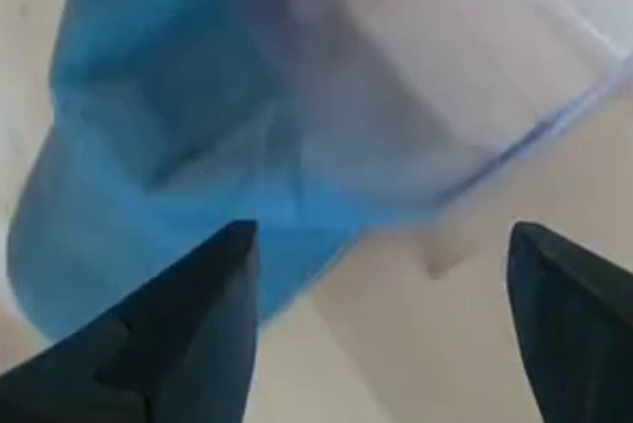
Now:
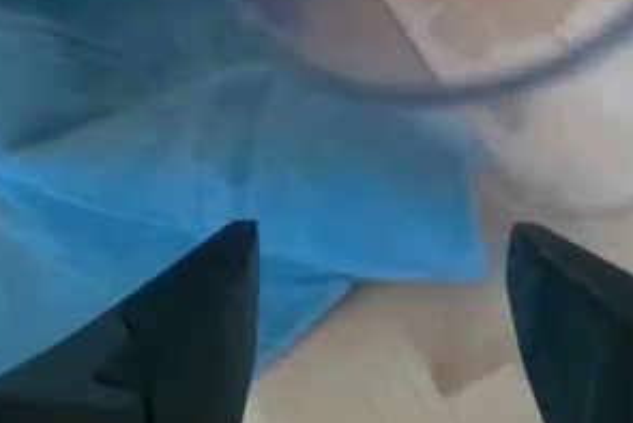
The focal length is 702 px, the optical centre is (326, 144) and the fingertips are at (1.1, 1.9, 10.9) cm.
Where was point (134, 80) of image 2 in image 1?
[202, 116]
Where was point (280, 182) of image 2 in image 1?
[323, 188]
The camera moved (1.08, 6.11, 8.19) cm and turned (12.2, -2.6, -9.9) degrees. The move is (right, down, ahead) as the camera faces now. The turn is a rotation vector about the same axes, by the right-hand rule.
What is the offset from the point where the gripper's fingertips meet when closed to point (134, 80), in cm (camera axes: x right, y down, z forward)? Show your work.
Same point in image 1: (202, 116)
Lens distortion: small
With the camera's turn undone = (202, 116) rotated by (-12.2, 2.6, 9.9) degrees = (227, 247)
Shift in y = 247 - 80 = 167 px
Pixels from centre = 247 - 144 = 103 px
Depth = (focal length · move down - pixels from centre · move ahead) / shift = (702 · 6.11 - 103 · 8.19) / 167 = (4289.22 - 843.57) / 167 = 3445.65 / 167 = 20.6 cm
Right of the camera = (x - centre x) · depth / focal length = (134 - 326) · 20.6 / 702 = -5.6 cm
Down from the camera = (y - centre y) · depth / focal length = (80 - 144) · 20.6 / 702 = -1.9 cm
Offset = (right, down, depth) - fingertips = (-5.6, -1.9, 20.6) - (1.1, 1.9, 10.9) = (-6.7, -3.8, 9.7) cm
Would the fingertips close on that exact spot? no
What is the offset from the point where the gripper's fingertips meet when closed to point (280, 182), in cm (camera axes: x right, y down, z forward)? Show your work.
Same point in image 1: (323, 188)
Lens distortion: small
With the camera's turn undone = (323, 188) rotated by (-12.2, 2.6, 9.9) degrees = (334, 343)
Shift in y = 343 - 182 = 161 px
Pixels from centre = 343 - 144 = 199 px
Depth = (focal length · move down - pixels from centre · move ahead) / shift = (702 · 6.11 - 199 · 8.19) / 161 = (4289.22 - 1629.81) / 161 = 2659.41 / 161 = 16.5 cm
Right of the camera = (x - centre x) · depth / focal length = (280 - 326) · 16.5 / 702 = -1.1 cm
Down from the camera = (y - centre y) · depth / focal length = (182 - 144) · 16.5 / 702 = 0.9 cm
Offset = (right, down, depth) - fingertips = (-1.1, 0.9, 16.5) - (1.1, 1.9, 10.9) = (-2.2, -1.0, 5.6) cm
Would the fingertips close on that exact spot? no
